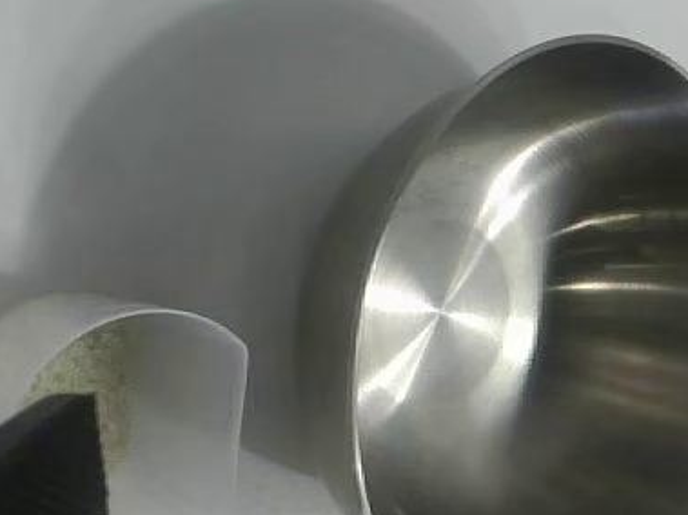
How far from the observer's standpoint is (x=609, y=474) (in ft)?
1.162

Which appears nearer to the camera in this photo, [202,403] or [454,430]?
[202,403]

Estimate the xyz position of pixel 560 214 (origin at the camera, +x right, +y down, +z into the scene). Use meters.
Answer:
(0.087, -0.017, 0.370)

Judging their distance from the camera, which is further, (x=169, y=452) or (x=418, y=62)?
(x=418, y=62)

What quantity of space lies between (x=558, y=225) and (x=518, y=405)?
7.5cm

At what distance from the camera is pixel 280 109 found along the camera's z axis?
0.343 m

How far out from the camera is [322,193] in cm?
35.4

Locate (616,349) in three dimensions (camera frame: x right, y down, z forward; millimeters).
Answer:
(109, 37, 369)

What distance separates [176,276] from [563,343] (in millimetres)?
160

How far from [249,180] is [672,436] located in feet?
0.607

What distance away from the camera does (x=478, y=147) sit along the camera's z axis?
354 mm

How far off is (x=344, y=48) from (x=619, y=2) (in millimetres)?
150

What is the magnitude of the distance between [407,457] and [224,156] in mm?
134

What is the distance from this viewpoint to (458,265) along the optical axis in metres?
0.370

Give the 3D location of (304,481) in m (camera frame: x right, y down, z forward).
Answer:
(-0.015, 0.085, 0.360)

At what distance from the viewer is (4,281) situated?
11.66 inches

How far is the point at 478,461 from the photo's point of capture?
1.237 feet

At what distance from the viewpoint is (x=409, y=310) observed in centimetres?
36.3

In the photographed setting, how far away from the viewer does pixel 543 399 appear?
37.9cm

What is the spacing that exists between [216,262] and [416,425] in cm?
10.8
